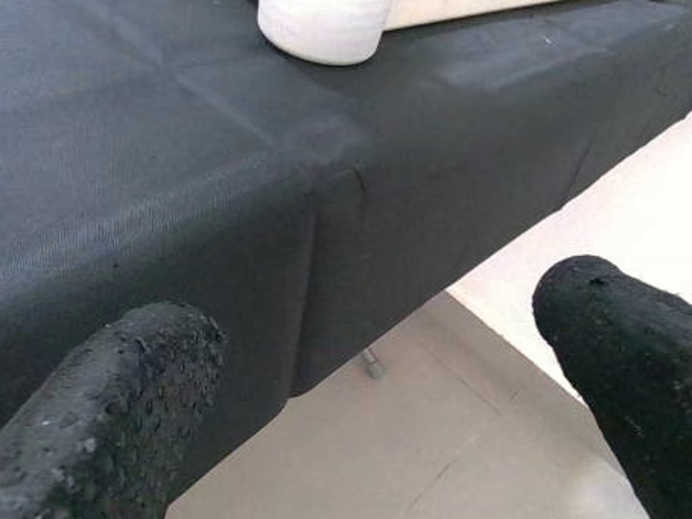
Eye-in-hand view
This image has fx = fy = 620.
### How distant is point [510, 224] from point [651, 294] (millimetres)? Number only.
267

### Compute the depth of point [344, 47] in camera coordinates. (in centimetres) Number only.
25.9

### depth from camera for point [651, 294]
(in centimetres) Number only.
8.2

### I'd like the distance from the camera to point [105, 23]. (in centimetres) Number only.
24.5

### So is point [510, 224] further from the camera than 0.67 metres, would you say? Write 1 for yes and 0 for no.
0

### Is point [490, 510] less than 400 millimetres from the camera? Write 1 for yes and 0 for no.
0

